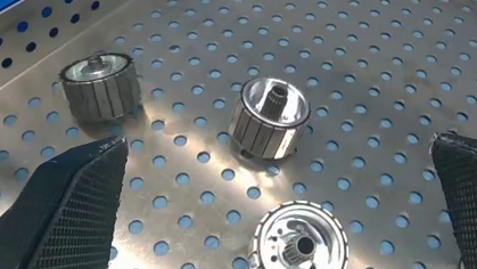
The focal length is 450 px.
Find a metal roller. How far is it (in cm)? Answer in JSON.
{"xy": [101, 86], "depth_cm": 22.6}
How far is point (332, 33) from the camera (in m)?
0.304
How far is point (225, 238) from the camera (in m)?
0.212
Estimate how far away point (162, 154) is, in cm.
23.8
